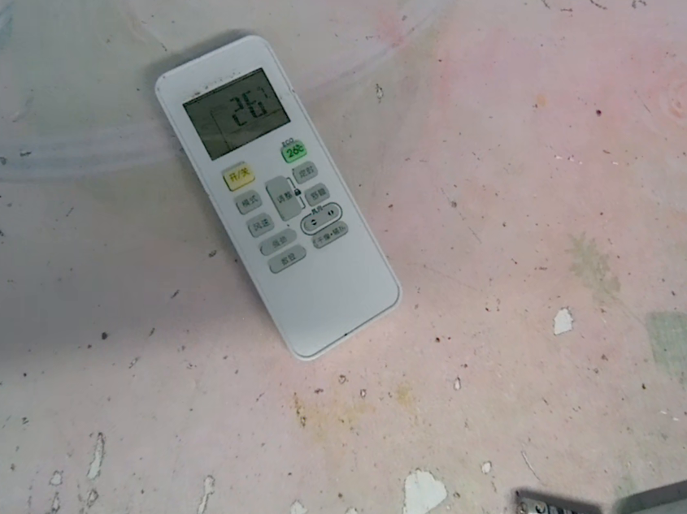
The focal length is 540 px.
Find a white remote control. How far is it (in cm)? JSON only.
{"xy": [321, 273], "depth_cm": 23.2}
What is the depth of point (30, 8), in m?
0.249
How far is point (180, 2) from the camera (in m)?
0.261
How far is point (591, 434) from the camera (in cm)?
25.5
